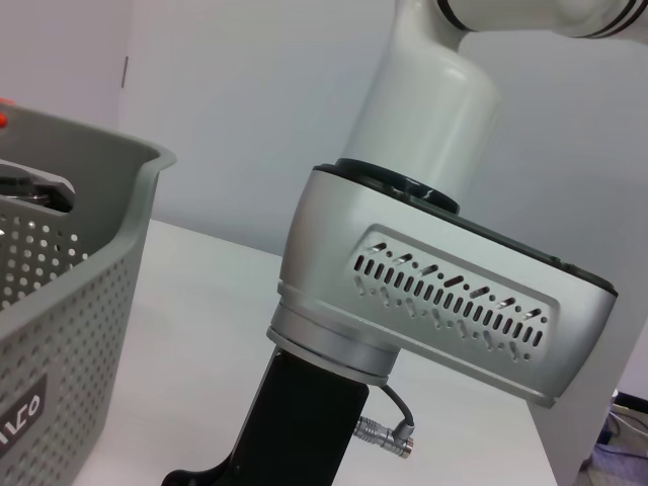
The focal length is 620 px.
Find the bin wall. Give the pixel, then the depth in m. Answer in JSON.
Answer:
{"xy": [61, 335], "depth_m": 0.274}

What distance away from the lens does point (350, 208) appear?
24.5 cm

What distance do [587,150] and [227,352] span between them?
55.3 centimetres

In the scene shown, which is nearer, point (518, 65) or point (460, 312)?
point (460, 312)

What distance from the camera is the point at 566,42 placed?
0.792 metres

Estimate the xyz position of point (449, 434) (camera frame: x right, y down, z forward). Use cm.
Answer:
(11.5, 16.5, 54.4)

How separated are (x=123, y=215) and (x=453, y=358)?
250mm

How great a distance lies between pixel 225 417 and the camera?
19.02 inches

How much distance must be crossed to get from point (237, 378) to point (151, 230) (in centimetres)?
38.1

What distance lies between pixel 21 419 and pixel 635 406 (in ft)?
9.905

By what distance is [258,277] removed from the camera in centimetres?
78.5

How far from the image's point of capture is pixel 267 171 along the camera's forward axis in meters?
0.894

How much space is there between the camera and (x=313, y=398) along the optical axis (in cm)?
26.4

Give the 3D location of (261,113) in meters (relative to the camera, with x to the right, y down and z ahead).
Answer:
(-0.078, -0.188, 0.871)

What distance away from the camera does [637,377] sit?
2.734m

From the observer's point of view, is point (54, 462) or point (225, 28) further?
point (225, 28)

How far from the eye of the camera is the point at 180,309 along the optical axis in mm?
644
